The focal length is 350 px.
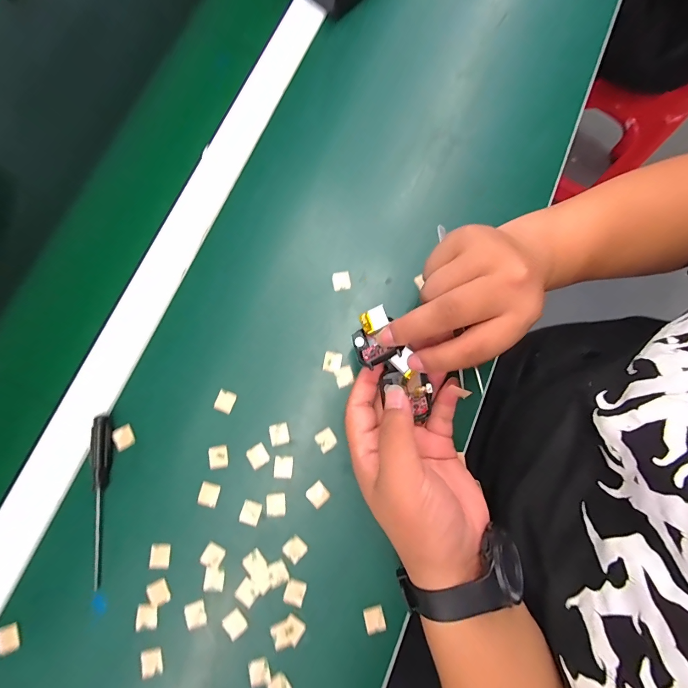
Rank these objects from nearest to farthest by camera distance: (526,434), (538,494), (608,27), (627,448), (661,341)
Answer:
(627,448)
(661,341)
(538,494)
(526,434)
(608,27)

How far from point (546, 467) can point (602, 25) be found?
1.611 feet

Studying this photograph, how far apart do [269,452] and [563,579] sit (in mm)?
237

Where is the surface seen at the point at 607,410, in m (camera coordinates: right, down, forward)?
(0.188, 0.047, 0.249)

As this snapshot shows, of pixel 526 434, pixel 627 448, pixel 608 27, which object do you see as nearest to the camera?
pixel 627 448

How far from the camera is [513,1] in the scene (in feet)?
1.319

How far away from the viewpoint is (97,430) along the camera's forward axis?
0.287m

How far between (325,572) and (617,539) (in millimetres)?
209

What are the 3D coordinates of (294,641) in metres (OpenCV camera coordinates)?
(-0.039, 0.235, 0.275)

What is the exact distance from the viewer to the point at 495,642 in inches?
9.39

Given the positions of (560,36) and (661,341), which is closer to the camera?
(661,341)

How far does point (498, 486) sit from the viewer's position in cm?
31.3

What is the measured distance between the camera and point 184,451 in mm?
300

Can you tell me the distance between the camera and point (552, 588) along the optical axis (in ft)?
0.818

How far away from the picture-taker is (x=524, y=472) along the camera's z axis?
30.0 cm

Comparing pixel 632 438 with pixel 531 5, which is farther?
pixel 531 5

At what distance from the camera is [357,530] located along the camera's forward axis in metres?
0.291

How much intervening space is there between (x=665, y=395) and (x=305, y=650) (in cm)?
31.8

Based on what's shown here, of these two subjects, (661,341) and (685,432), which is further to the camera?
(661,341)

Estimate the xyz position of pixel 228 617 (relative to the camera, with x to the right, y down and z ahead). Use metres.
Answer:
(-0.093, 0.219, 0.279)

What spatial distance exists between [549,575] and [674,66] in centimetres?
100.4

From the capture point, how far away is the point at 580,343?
1.307 feet

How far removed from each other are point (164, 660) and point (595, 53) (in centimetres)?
72.5
